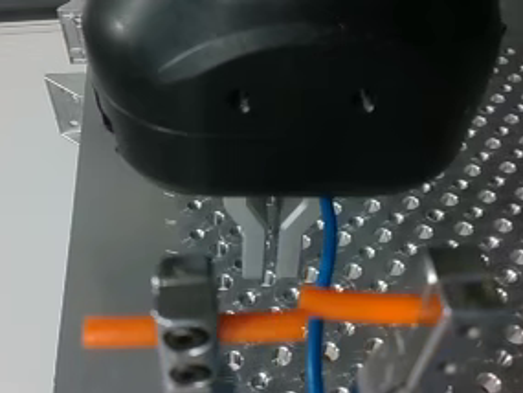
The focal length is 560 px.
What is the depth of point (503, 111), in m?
0.34
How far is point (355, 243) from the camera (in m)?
0.27
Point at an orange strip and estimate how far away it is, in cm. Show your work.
Position in the image: (402, 309)
Edges: (299, 302), (440, 312)
Span in the image = sqrt((440 - 299)^2 + (312 - 302)^2) = 141 px
Real span ≈ 1.4 cm
Depth = focal length * real span / span in the image = 560 * 1.4 / 141 = 5.6 cm
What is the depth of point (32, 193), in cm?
32.0
